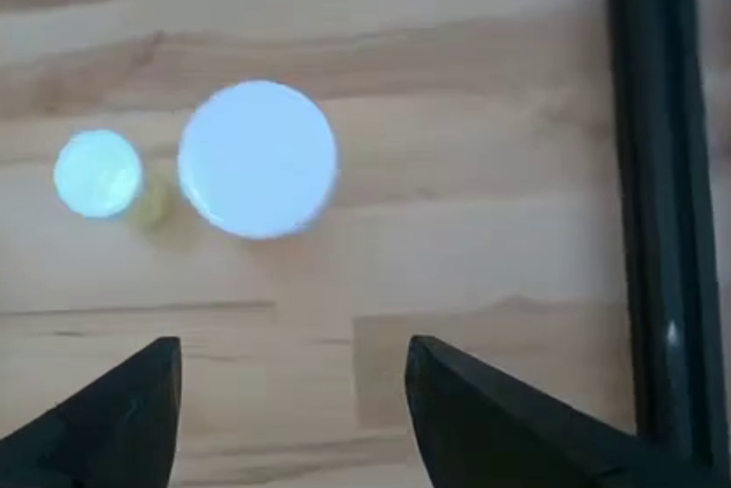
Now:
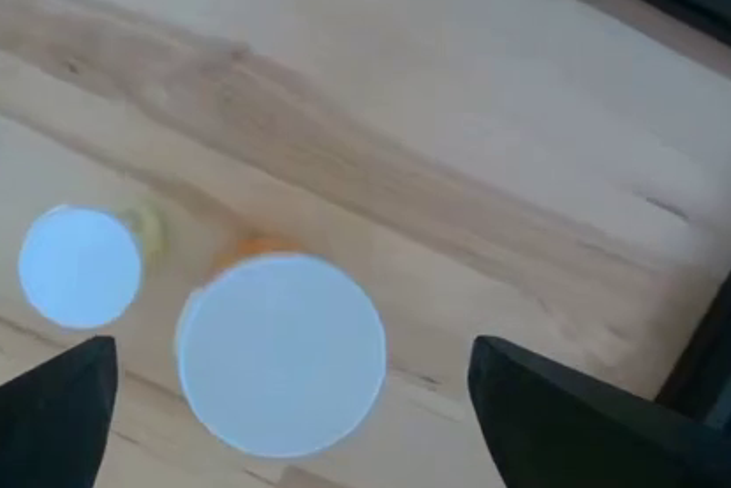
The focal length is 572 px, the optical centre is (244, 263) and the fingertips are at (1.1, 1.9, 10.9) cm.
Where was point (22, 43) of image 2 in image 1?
[13, 110]
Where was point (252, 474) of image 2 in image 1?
[330, 341]
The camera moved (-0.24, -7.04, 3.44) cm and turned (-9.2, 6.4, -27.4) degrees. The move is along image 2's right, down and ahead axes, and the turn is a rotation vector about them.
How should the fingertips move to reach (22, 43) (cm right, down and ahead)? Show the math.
Same point in image 1: (13, 110)
Lens distortion: small
With the camera's turn undone = (13, 110) rotated by (9.2, -6.4, 27.4) degrees = (50, -120)
Parallax in y = -120 − 43 = -163 px
Pixels from centre = -120 − 263 = -383 px
Depth = (focal length × move down − pixels from centre × move ahead) / parallax = (572 × (-7.04) − (-383) × 3.44) / (-163) = (-4026.88 − (-1317.52)) / (-163) = -2709.36 / (-163) = 16.6 cm
Right of the camera = (x − centre x) × depth / focal length = (22 − 244) × 16.6 / 572 = -6.4 cm
Down from the camera = (y − centre y) × depth / focal length = (43 − 263) × 16.6 / 572 = -6.4 cm
From the fingertips = (right, down, depth) − fingertips = (-6.4, -6.4, 16.6) − (1.1, 1.9, 10.9) = (-7.5, -8.3, 5.7) cm
Between the fingers? no
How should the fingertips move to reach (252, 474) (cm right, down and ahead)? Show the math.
Same point in image 1: (330, 341)
Lens distortion: small
With the camera's turn undone = (330, 341) rotated by (9.2, -6.4, 27.4) degrees = (244, 267)
Parallax in y = 267 − 474 = -207 px
Pixels from centre = 267 − 263 = 4 px
Depth = (focal length × move down − pixels from centre × move ahead) / parallax = (572 × (-7.04) − 4 × 3.44) / (-207) = (-4026.88 − 13.76) / (-207) = -4040.64 / (-207) = 19.5 cm
Right of the camera = (x − centre x) × depth / focal length = (252 − 244) × 19.5 / 572 = 0.3 cm
Down from the camera = (y − centre y) × depth / focal length = (474 − 263) × 19.5 / 572 = 7.2 cm
From the fingertips = (right, down, depth) − fingertips = (0.3, 7.2, 19.5) − (1.1, 1.9, 10.9) = (-0.8, 5.3, 8.6) cm
Between the fingers? no
